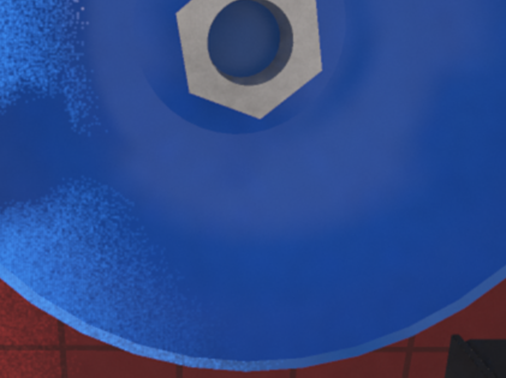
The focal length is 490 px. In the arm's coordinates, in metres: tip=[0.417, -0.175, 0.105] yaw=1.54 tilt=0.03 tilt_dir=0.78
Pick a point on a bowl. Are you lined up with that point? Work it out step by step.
Bowl: pixel (216, 195)
Where the gripper would land: (193, 227)
Error right in the image ≈ 0.008 m
Error up in the image ≈ 0.007 m
Image right, in the arm's axes = (cos(yaw), sin(yaw)) = (cos(1.54), sin(1.54)) = (0.031, 1.000)
Image up, in the arm's axes = (-sin(yaw), cos(yaw)) = (-1.000, 0.031)
Move = error right × image right + error up × image up = 0.008 × (0.031, 1.000) + 0.007 × (-1.000, 0.031) = (-0.007, 0.008) m
Target = tip + move = (0.417, -0.175) + (-0.007, 0.008) = (0.410, -0.167) m
Length of the move = √((-0.007)² + 0.008²) = 0.011 m
Lined up (within 0.02 m)? 0.011 < 0.02, so yes
